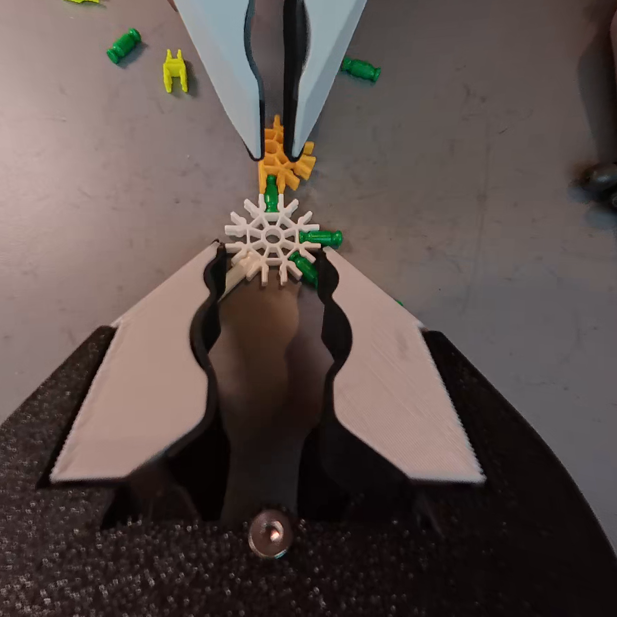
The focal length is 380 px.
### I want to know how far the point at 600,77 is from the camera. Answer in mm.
196 mm.

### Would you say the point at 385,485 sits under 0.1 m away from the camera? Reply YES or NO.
YES.

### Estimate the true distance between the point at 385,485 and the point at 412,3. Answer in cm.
22.7 cm.

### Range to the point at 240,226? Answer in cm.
14.7 cm.

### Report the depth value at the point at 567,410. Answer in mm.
155 mm.

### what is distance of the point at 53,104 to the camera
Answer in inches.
6.1 in.

